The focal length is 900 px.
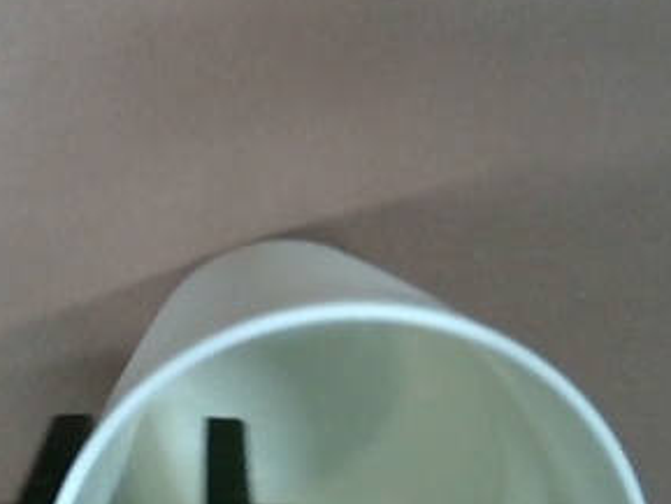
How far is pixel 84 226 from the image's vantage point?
0.599 ft

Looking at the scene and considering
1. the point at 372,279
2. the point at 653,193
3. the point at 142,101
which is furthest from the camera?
the point at 653,193

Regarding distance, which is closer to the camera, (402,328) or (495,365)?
(495,365)

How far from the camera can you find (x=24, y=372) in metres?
0.19

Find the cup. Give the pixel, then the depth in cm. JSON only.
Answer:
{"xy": [381, 409], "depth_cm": 19.2}

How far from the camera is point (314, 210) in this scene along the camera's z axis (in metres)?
0.19

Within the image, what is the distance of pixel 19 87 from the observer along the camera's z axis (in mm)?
174

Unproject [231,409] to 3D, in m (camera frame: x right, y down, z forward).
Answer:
(-0.022, 0.032, 0.189)

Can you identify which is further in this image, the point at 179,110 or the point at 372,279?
the point at 179,110

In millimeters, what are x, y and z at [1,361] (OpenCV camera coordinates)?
(-71, 23, 186)

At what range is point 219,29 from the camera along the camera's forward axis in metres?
0.18

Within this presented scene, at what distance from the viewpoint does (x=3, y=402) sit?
189 millimetres

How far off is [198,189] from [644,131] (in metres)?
0.09

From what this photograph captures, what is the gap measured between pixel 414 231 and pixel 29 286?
82mm

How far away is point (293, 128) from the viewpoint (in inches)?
7.27

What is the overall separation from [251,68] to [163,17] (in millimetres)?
21

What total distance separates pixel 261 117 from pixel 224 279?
0.140ft

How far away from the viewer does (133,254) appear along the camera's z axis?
18.6 centimetres
